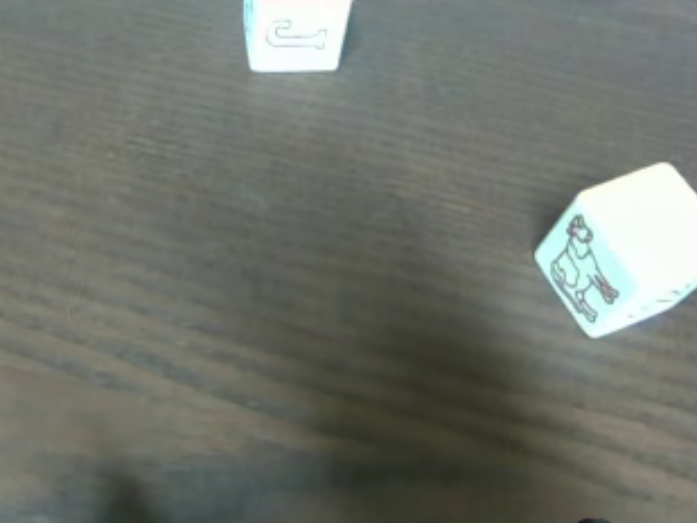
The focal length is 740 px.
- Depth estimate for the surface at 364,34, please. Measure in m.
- Looks like 0.261 m.
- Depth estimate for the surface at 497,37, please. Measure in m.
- Looks like 0.270 m.
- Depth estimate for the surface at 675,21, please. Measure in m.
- Looks like 0.289 m.
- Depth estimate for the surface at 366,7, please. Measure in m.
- Looks like 0.268 m.
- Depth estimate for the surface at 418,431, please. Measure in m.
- Looks like 0.190 m.
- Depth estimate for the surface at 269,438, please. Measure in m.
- Looks like 0.182 m.
